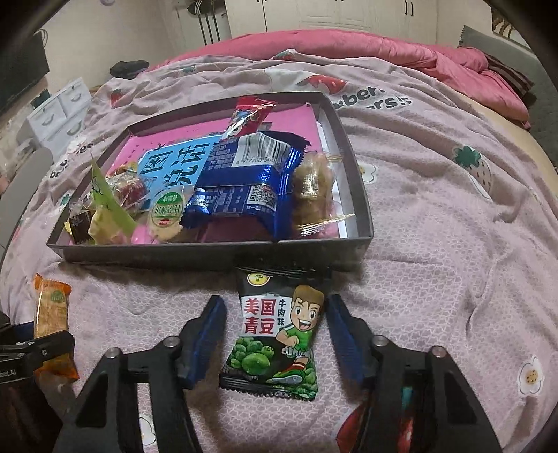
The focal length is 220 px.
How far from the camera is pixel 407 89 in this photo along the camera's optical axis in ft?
0.851

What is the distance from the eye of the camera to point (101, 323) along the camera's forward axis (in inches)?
4.61

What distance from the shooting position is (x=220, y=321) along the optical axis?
4.17 inches

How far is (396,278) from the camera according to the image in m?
0.109

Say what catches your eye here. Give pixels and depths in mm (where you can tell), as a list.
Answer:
- red wrapper [246,116]: 151 mm
- box [216,249]: 110 mm
- white wardrobe doors [331,13]

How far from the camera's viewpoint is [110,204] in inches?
5.01

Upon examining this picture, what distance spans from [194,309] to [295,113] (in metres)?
0.240

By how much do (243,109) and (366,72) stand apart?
34.8 cm

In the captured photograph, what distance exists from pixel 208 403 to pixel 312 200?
0.430 feet

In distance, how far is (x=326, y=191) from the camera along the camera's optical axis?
130 mm

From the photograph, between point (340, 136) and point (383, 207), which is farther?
point (340, 136)

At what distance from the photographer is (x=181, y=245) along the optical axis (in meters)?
0.108

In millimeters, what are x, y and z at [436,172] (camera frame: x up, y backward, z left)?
(70, -159, -157)

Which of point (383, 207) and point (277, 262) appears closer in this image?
point (277, 262)

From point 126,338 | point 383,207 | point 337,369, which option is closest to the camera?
point 337,369

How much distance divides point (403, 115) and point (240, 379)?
30.2 cm

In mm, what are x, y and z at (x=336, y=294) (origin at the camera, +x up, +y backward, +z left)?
(-27, -107, -31)

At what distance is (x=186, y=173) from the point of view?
19.0 cm
